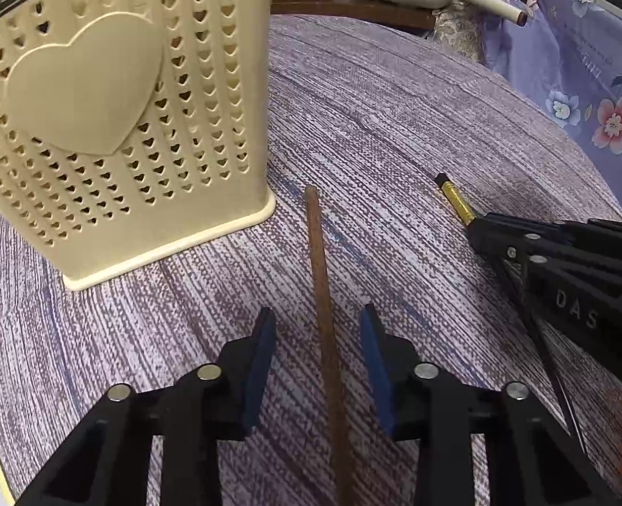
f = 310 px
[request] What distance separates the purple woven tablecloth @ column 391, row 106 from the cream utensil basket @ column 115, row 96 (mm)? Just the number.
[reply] 217
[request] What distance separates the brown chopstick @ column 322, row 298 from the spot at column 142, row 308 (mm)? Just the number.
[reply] 87
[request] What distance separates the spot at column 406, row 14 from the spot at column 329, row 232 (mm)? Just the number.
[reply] 644
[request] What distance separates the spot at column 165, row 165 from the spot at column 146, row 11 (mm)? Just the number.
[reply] 62
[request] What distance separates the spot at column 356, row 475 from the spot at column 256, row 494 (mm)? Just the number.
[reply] 39
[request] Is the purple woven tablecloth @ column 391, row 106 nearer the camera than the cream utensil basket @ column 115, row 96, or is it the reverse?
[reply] cream utensil basket
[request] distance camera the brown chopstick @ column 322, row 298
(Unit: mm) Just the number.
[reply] 137
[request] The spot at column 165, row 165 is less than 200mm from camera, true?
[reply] Yes.
